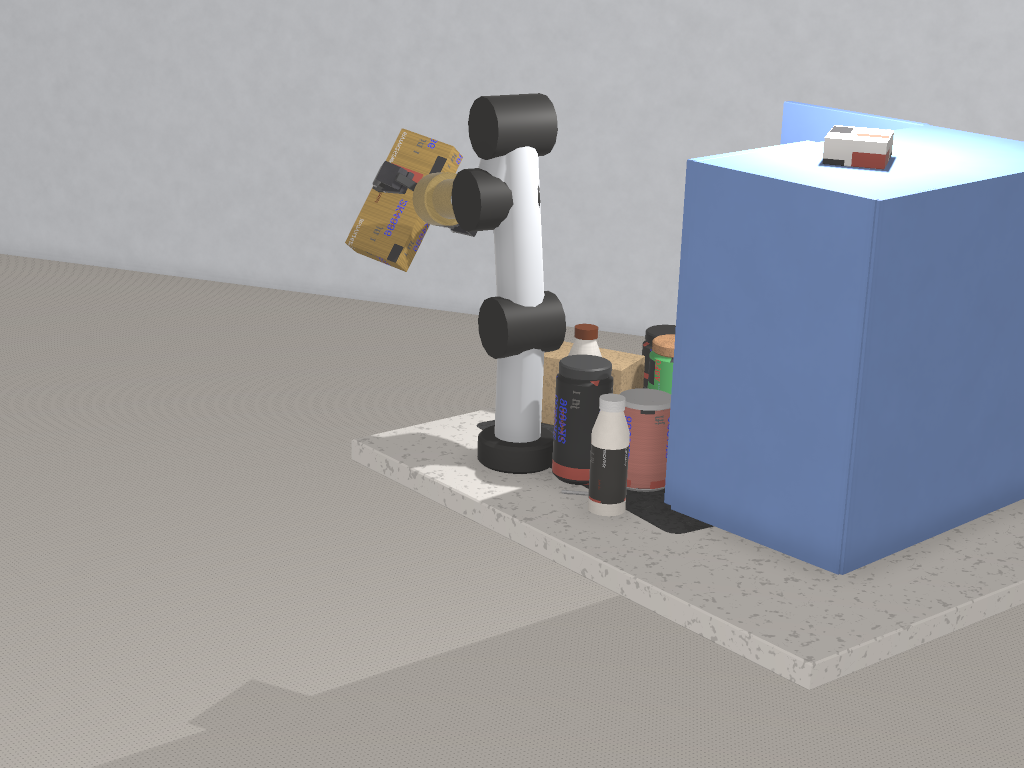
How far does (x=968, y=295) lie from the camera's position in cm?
201.4

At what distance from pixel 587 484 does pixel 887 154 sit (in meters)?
0.532

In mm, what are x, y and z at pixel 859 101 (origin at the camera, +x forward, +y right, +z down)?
(4742, 908, -738)

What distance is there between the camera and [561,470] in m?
2.207

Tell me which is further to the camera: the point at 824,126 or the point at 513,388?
the point at 824,126

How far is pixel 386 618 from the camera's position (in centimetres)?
330.4

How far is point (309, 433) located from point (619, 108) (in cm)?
136.2

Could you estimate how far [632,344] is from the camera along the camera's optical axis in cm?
503.8

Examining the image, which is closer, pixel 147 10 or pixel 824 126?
pixel 824 126

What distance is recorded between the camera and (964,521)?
2.133 m

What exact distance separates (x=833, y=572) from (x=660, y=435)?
29.6cm

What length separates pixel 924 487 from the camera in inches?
80.75

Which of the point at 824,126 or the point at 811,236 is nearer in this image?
the point at 811,236

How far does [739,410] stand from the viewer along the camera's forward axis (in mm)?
2037

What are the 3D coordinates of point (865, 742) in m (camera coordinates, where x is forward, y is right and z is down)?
(2.928, 0.570, 0.578)

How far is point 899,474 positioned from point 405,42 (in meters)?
3.356

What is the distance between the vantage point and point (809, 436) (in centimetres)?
197.1
